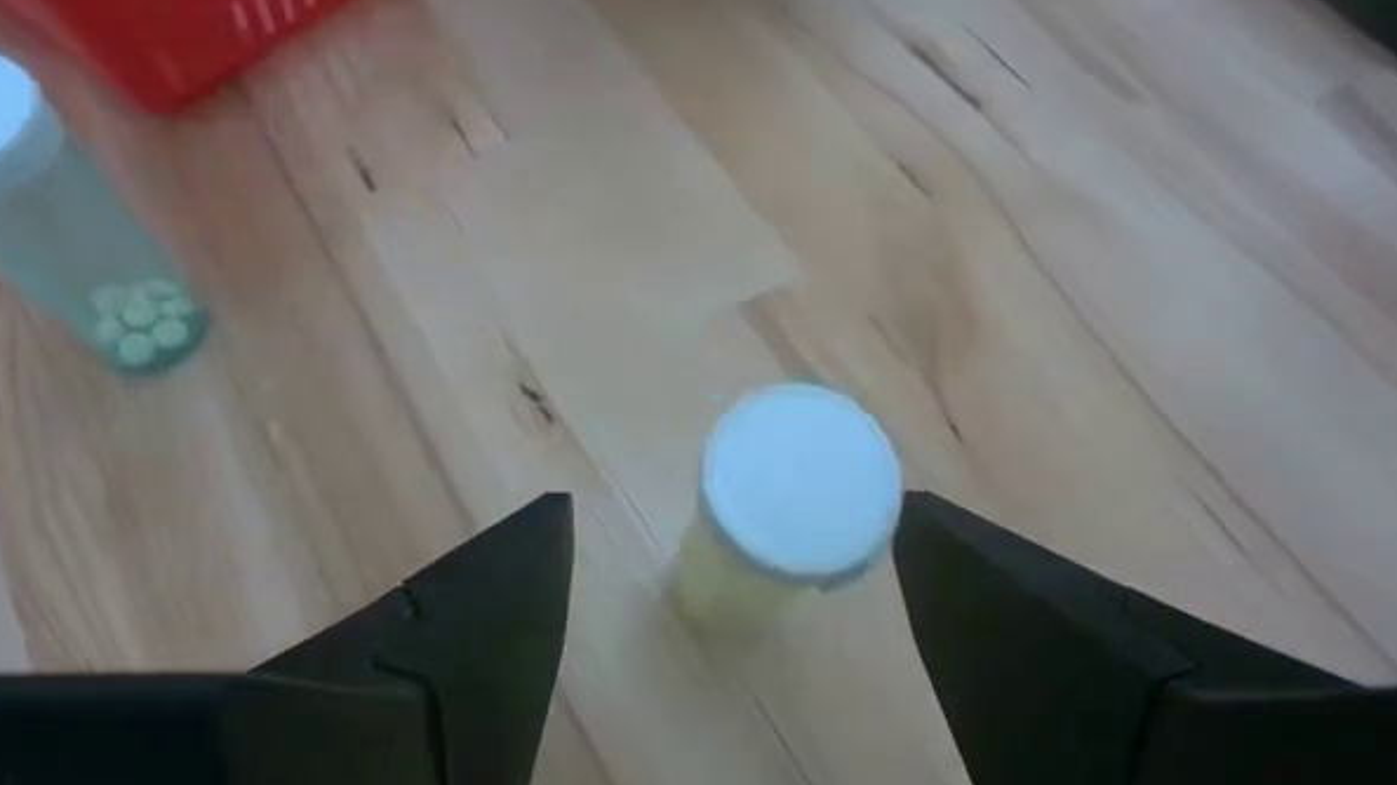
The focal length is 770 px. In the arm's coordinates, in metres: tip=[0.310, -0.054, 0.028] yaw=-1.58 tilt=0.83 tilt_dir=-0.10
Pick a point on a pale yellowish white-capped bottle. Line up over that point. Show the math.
Pale yellowish white-capped bottle: pixel (798, 490)
Spot straight below the gripper: (739, 520)
Error right in the picture ≈ 0.004 m
Error up in the picture ≈ -0.001 m
Picture right, in the arm's axes = (cos(yaw), sin(yaw)) = (cos(-1.58), sin(-1.58)) = (-0.009, -1.000)
Picture up, in the arm's axes = (-sin(yaw), cos(yaw)) = (1.000, -0.009)
Move = error right · picture right + error up · picture up = 0.004 · (-0.009, -1.000) + (-0.001) · (1.000, -0.009) = (-0.001, -0.004) m
Target = tip + move = (0.310, -0.054) + (-0.001, -0.004) = (0.309, -0.058) m
Length of the move = √((-0.001)² + (-0.004)²) = 0.004 m
Already lined up (within 0.02 m)? 0.004 < 0.02, so yes
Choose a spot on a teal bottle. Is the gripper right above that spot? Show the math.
Teal bottle: pixel (5, 175)
Spot straight below the gripper: (739, 520)
Error right in the picture ≈ -0.110 m
Error up in the picture ≈ 0.047 m
Picture right, in the arm's axes = (cos(yaw), sin(yaw)) = (cos(-1.58), sin(-1.58)) = (-0.009, -1.000)
Picture up, in the arm's axes = (-sin(yaw), cos(yaw)) = (1.000, -0.009)
Move = error right · picture right + error up · picture up = -0.110 · (-0.009, -1.000) + 0.047 · (1.000, -0.009) = (0.048, 0.110) m
Target = tip + move = (0.310, -0.054) + (0.048, 0.110) = (0.358, 0.056) m
Length of the move = √(0.048² + 0.110²) = 0.120 m
Lined up (within 0.02 m)? 0.120 ≥ 0.02, so no
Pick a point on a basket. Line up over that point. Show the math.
Basket: pixel (189, 10)
Spot straight below the gripper: (739, 520)
Error right in the picture ≈ -0.118 m
Error up in the picture ≈ 0.123 m
Picture right, in the arm's axes = (cos(yaw), sin(yaw)) = (cos(-1.58), sin(-1.58)) = (-0.009, -1.000)
Picture up, in the arm's axes = (-sin(yaw), cos(yaw)) = (1.000, -0.009)
Move = error right · picture right + error up · picture up = -0.118 · (-0.009, -1.000) + 0.123 · (1.000, -0.009) = (0.124, 0.117) m
Target = tip + move = (0.310, -0.054) + (0.124, 0.117) = (0.434, 0.063) m
Length of the move = √(0.124² + 0.117²) = 0.170 m
Already lined up (within 0.02 m)? 0.170 ≥ 0.02, so no
